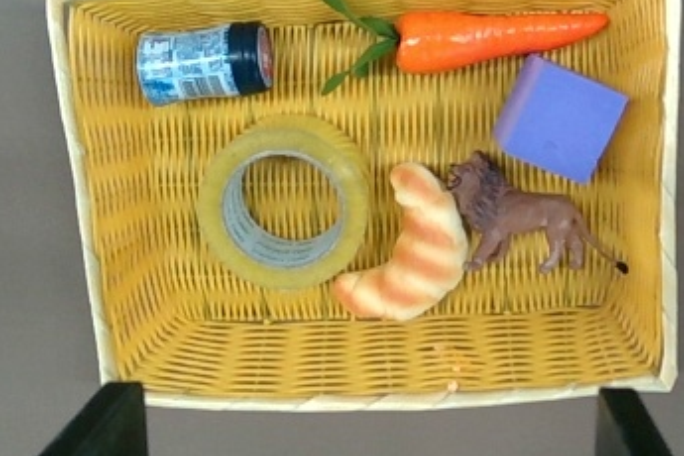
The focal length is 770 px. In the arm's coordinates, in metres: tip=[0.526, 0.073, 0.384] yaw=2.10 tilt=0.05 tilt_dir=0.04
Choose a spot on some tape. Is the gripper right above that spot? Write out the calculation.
Tape: pixel (268, 260)
Going straight down, the gripper lands at: (420, 126)
Error right in the image ≈ -0.101 m
Error up in the image ≈ -0.084 m
Image right, in the arm's axes = (cos(yaw), sin(yaw)) = (cos(2.10), sin(2.10)) = (-0.505, 0.863)
Image up, in the arm's axes = (-sin(yaw), cos(yaw)) = (-0.863, -0.505)
Move = error right × image right + error up × image up = -0.101 × (-0.505, 0.863) + (-0.084) × (-0.863, -0.505) = (0.123, -0.045) m
New position = tip + move = (0.526, 0.073) + (0.123, -0.045) = (0.649, 0.028) m
Length of the move = √(0.123² + (-0.045)²) = 0.131 m
Lined up (within 0.02 m)? 0.131 ≥ 0.02, so no
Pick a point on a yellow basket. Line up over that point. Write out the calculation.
Yellow basket: pixel (211, 340)
Going straight down, the gripper lands at: (420, 126)
Error right in the image ≈ -0.153 m
Error up in the image ≈ -0.153 m
Image right, in the arm's axes = (cos(yaw), sin(yaw)) = (cos(2.10), sin(2.10)) = (-0.505, 0.863)
Image up, in the arm's axes = (-sin(yaw), cos(yaw)) = (-0.863, -0.505)
Move = error right × image right + error up × image up = -0.153 × (-0.505, 0.863) + (-0.153) × (-0.863, -0.505) = (0.209, -0.055) m
New position = tip + move = (0.526, 0.073) + (0.209, -0.055) = (0.735, 0.018) m
Length of the move = √(0.209² + (-0.055)²) = 0.216 m
Lined up already (within 0.02 m)? 0.216 ≥ 0.02, so no
